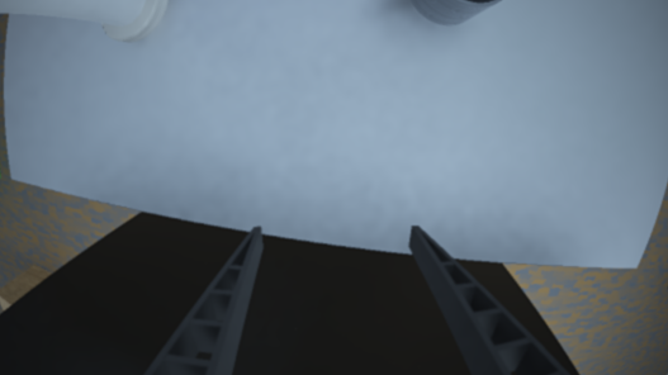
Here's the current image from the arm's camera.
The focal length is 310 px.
Between point (404, 105) and point (25, 284), how far is it? (in inches) No need to be exact.
Answer: 98 inches
What's the camera depth reading for point (62, 362)? (in inches) No need to be exact.
Answer: 11 inches
Judging from the image, how far is point (536, 246) from point (358, 113)? (in inches) No need to be exact.
Answer: 11 inches
How distant is point (412, 109) from point (456, 104)? (in inches) No need to be exact.
Answer: 2 inches
